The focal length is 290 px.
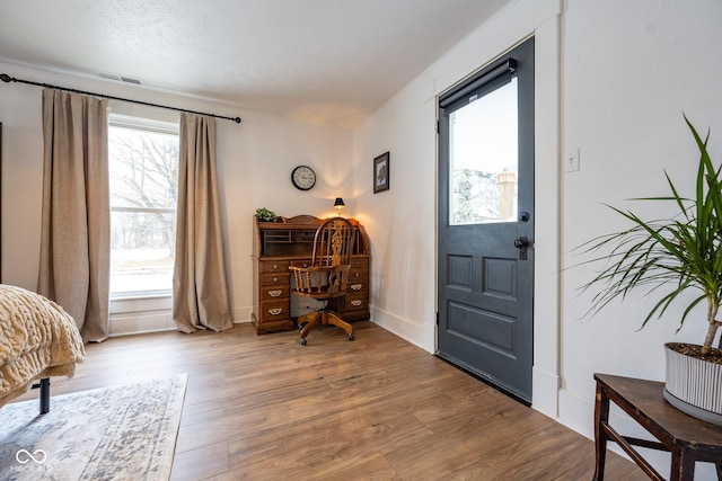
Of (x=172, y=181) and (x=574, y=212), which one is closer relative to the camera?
(x=574, y=212)

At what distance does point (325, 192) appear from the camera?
12.3 feet

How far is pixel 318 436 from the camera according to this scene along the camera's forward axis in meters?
1.38

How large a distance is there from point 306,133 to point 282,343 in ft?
8.07

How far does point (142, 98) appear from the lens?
2900mm

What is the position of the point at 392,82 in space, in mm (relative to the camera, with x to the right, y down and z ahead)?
(288, -1467, 2721)

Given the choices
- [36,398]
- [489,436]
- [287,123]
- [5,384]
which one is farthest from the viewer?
[287,123]

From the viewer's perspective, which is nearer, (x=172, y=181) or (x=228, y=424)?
(x=228, y=424)

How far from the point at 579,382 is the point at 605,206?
2.83 feet

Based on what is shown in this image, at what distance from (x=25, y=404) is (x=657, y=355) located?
306 centimetres

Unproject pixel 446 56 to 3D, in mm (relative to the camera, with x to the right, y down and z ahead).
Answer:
(663, -1432, 2281)

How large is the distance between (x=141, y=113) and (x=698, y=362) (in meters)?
4.08

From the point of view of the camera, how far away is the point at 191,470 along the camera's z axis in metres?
1.18

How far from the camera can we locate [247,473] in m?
1.16

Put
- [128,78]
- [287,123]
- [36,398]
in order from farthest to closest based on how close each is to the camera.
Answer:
[287,123] > [128,78] > [36,398]

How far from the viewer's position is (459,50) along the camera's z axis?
7.06ft

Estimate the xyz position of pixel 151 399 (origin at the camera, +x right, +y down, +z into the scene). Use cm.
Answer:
(-119, 91, 167)

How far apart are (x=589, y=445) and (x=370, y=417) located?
3.31 feet

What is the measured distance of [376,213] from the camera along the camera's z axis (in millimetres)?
3316

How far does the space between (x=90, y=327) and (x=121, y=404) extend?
1528 millimetres

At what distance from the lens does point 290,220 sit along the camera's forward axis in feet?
10.9

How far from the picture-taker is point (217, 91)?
2.93 m

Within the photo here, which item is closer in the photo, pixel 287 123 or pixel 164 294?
pixel 164 294
